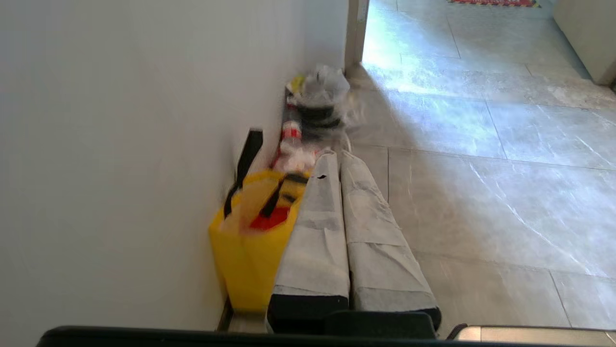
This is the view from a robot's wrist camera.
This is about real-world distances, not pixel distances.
The vector from the spot at (506, 317) to the spot at (469, 301) has a length of 8 centimetres.
The photo places the spot at (346, 42) at a depth of 130 centimetres.
Between the spot at (572, 198) and the spot at (86, 79), the one that comes first in depth is the spot at (86, 79).
Between the spot at (167, 61) and the spot at (469, 301), the more distant from the lens is the spot at (469, 301).
